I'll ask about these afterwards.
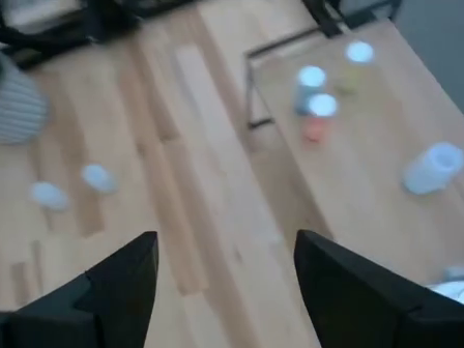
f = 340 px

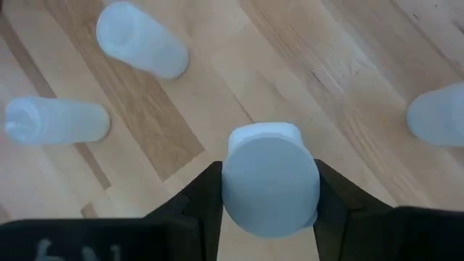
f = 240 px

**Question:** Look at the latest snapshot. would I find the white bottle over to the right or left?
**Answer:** Left.

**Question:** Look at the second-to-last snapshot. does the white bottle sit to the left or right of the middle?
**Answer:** Right.

